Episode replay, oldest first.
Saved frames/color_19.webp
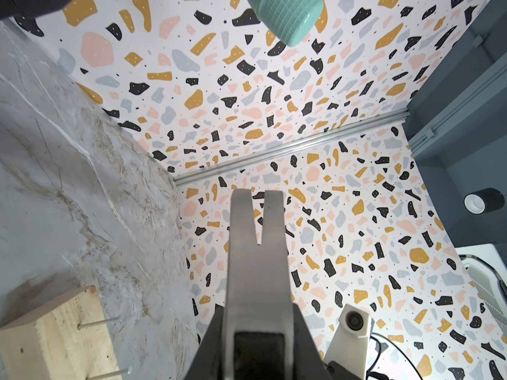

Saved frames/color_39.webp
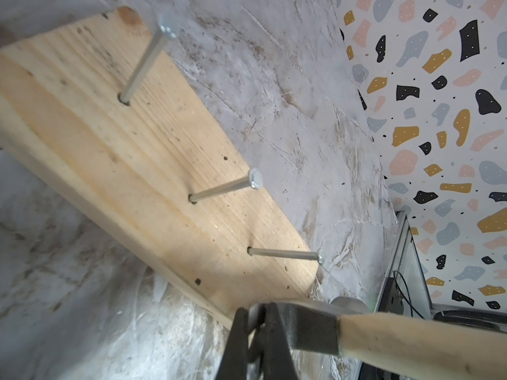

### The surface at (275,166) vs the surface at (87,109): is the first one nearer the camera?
Nope

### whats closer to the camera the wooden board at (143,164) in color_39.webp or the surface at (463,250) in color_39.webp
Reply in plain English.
That's the wooden board at (143,164) in color_39.webp.

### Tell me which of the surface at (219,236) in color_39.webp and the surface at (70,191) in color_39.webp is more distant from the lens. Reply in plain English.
That would be the surface at (219,236) in color_39.webp.

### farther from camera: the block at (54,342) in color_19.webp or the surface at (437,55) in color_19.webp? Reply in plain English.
Farther: the surface at (437,55) in color_19.webp

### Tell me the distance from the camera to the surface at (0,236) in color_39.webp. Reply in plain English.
Roughly 86 millimetres.

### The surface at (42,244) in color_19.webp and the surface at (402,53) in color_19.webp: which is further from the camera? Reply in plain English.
The surface at (402,53) in color_19.webp sits farther back.

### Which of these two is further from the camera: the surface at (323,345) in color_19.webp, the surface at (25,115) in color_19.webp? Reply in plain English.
The surface at (323,345) in color_19.webp is further.

